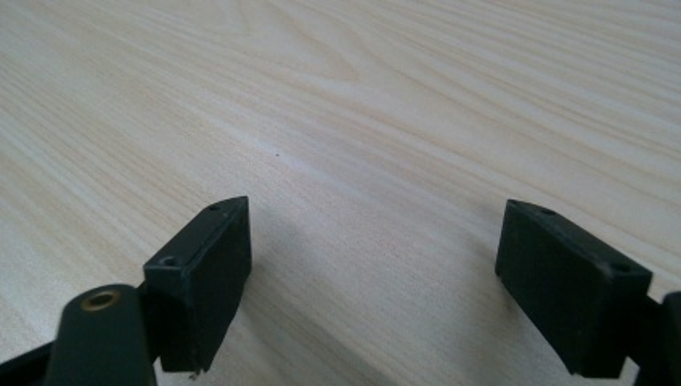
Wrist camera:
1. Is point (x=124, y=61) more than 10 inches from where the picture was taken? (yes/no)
No.
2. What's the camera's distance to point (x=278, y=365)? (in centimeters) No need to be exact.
9 centimeters.
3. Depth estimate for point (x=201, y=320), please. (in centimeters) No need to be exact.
6 centimeters.
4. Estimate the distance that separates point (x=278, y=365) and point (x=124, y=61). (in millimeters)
140 millimeters.
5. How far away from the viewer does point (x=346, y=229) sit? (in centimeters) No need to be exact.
11 centimeters.
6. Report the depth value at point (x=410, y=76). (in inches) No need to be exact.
6 inches.
